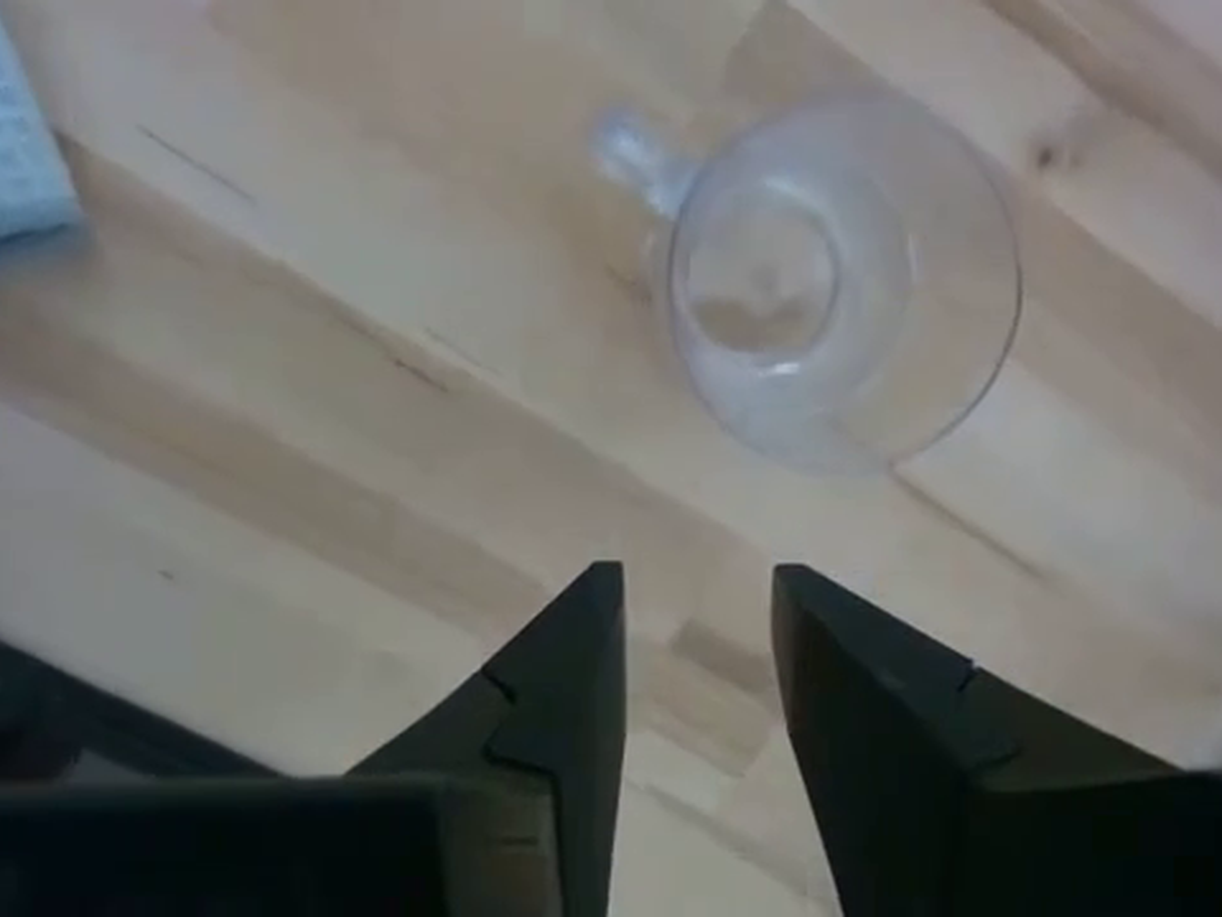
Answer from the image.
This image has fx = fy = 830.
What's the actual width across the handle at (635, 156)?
17 mm

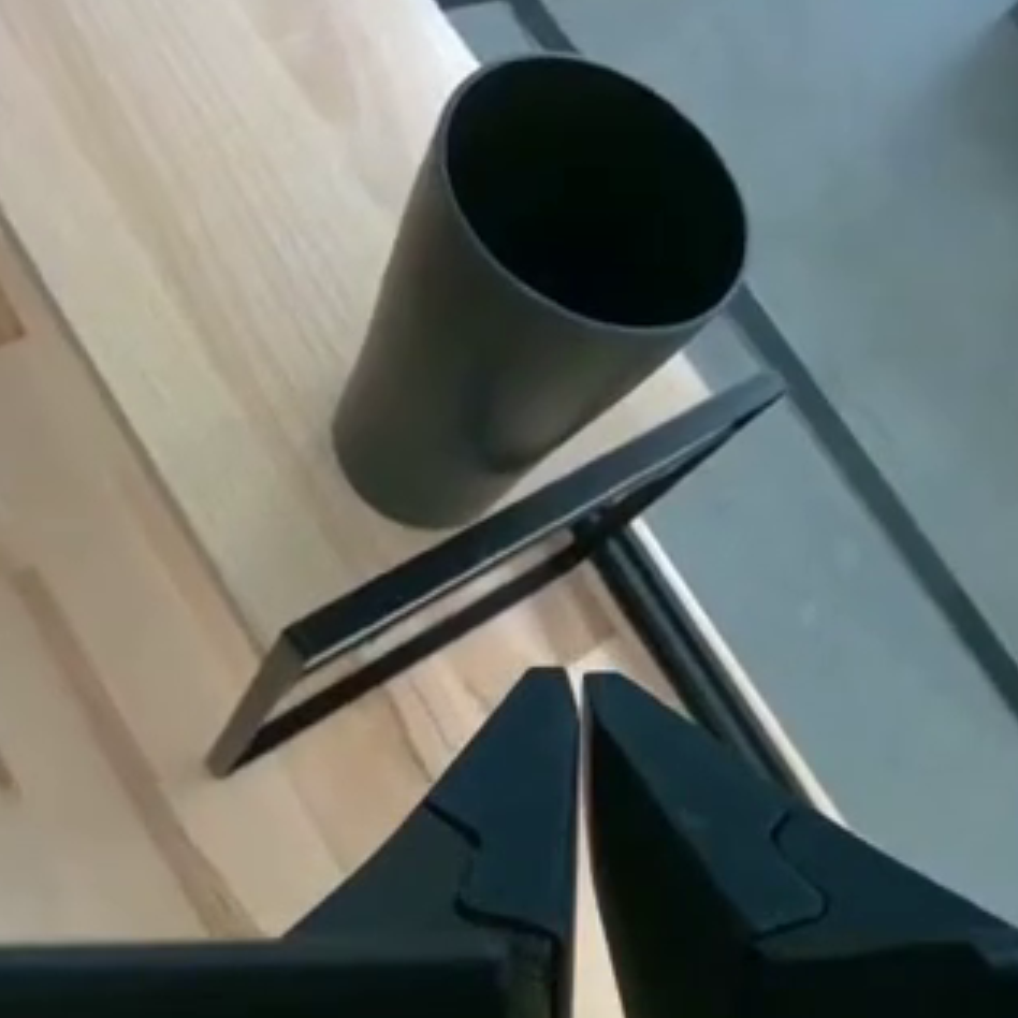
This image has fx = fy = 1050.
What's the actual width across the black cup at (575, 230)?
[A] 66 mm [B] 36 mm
A

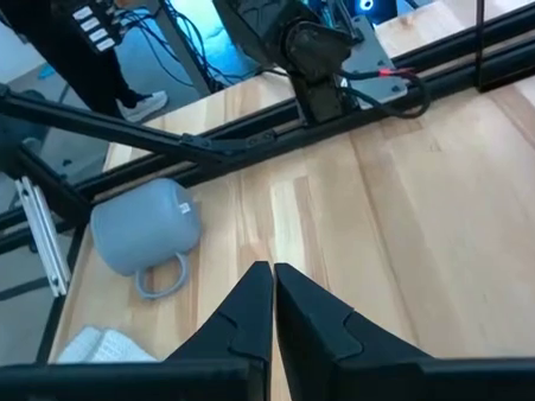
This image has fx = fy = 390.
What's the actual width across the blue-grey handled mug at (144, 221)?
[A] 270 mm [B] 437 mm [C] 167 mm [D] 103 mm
D

